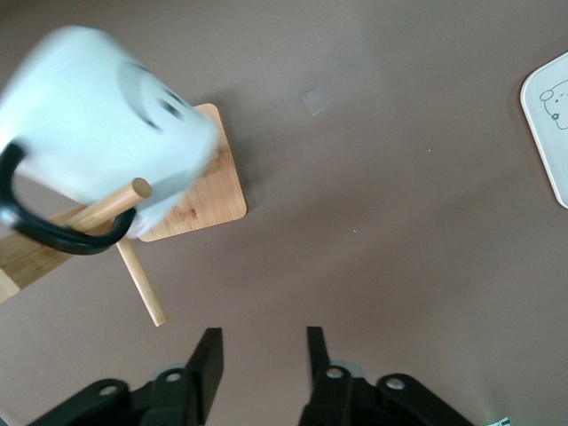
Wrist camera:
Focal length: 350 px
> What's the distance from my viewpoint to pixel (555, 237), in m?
0.521 meters
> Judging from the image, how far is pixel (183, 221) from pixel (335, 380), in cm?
40.7 centimeters
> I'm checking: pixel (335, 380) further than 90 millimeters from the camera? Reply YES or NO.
YES
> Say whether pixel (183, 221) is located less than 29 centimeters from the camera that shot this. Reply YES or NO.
NO
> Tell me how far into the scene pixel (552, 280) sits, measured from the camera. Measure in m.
0.540 meters
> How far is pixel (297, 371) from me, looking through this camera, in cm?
56.7 centimeters
